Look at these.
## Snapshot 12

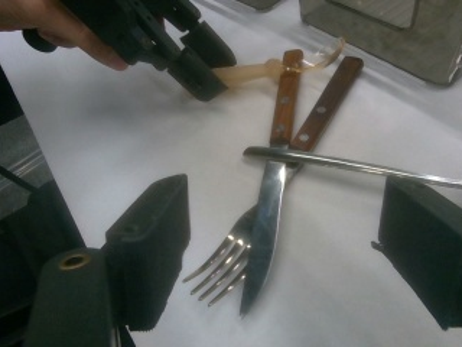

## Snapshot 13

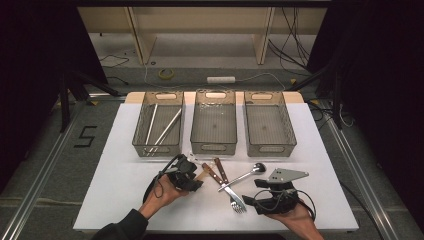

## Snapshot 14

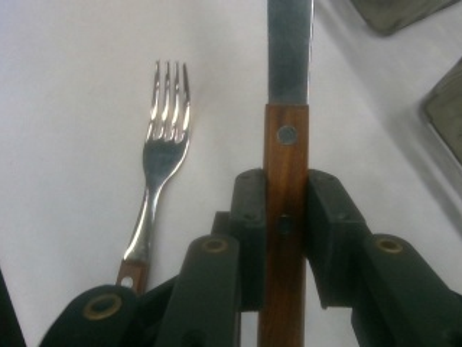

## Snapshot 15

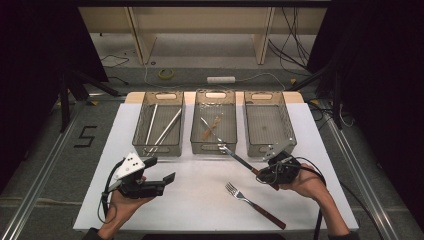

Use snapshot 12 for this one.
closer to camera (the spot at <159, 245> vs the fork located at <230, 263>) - The spot at <159, 245>.
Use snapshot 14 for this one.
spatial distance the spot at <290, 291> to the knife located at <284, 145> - 4.1 cm.
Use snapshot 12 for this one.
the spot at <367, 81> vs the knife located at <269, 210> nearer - The knife located at <269, 210>.
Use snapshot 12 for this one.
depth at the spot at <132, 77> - 30.0 cm.
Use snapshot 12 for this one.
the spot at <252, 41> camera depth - 29.1 cm.
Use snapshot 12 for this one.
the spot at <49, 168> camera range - 25.7 cm.
